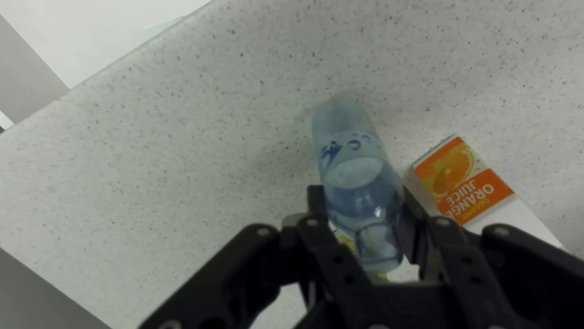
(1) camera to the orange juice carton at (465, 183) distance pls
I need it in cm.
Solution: About 20.5 centimeters.
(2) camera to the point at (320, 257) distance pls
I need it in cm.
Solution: About 9.8 centimeters.
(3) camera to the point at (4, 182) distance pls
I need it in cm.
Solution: About 26.1 centimeters.
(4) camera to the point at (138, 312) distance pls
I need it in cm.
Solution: About 34.7 centimeters.
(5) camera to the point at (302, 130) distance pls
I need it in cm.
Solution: About 24.0 centimeters.
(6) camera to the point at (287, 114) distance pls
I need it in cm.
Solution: About 23.3 centimeters.
